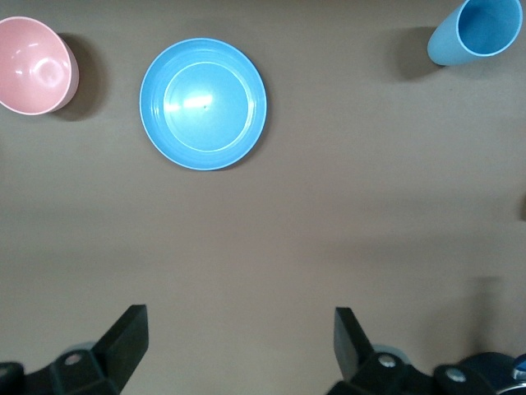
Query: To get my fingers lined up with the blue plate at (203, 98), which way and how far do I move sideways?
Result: Left by 8.4 cm.
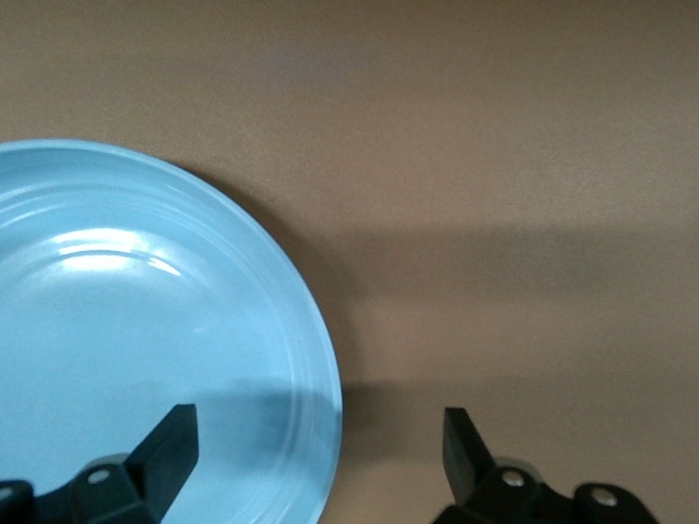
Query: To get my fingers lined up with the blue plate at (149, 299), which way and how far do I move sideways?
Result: Left by 7.1 cm.
